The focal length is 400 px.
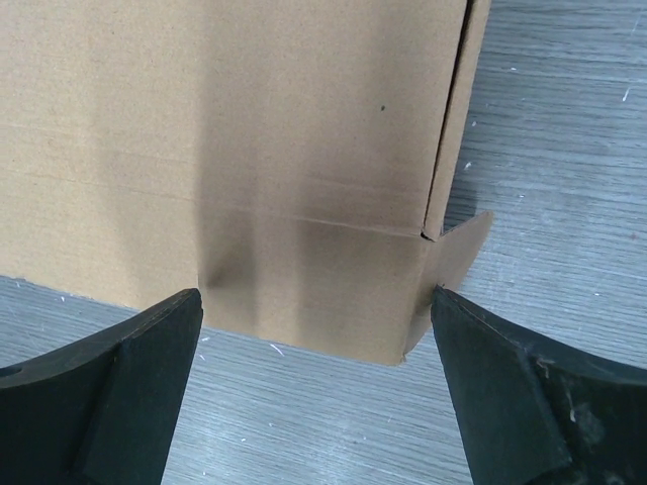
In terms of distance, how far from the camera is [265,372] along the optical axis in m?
0.227

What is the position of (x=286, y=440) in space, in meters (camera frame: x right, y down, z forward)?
(-0.019, 0.116, 0.237)

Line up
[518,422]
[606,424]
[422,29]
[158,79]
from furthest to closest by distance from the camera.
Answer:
[158,79], [422,29], [518,422], [606,424]

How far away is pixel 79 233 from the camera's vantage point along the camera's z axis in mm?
157

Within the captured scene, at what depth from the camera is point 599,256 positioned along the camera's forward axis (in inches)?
6.74

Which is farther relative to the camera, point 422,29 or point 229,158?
point 229,158

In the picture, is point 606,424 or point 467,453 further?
point 467,453

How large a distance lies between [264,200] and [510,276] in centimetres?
12.1

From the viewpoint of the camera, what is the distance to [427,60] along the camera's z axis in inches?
4.26

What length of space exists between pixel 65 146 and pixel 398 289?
0.430 ft

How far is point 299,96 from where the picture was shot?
0.121 m

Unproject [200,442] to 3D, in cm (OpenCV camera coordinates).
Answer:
(-7.5, 12.5, 25.3)

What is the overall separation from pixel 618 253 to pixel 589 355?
113mm

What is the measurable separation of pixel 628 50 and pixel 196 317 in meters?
0.192

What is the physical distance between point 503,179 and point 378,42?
9.3cm

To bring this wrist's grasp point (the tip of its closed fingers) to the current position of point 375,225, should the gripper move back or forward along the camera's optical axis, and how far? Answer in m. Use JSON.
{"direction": "back", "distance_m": 0.024}

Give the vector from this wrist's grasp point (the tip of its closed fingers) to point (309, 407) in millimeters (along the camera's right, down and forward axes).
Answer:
(-3, 74, 77)

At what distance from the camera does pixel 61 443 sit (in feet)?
0.230

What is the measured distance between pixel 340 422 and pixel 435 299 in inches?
4.59

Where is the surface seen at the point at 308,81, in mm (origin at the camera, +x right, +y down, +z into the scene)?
(-3, -50, 119)

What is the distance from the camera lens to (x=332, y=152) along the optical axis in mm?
123

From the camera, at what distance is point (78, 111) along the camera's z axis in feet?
0.457

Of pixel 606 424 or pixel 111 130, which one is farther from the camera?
pixel 111 130

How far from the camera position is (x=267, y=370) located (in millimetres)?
227

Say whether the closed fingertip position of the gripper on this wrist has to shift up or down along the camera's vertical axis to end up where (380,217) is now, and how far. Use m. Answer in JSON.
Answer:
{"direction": "up", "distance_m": 0.027}

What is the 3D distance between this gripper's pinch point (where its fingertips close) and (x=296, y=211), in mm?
35

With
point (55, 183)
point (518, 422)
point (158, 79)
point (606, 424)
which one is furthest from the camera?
point (55, 183)
